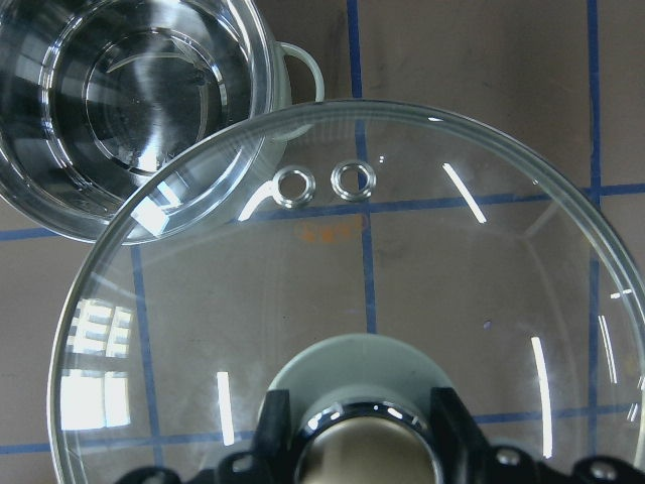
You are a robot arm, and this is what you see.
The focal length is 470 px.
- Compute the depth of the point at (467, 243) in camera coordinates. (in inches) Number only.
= 17.7
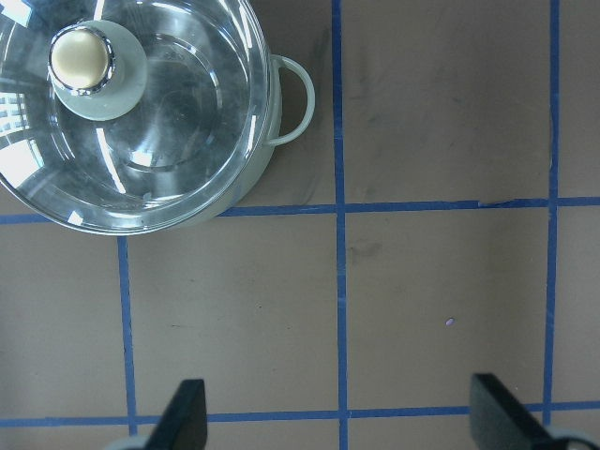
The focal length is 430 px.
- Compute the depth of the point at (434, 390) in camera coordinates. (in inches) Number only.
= 19.6
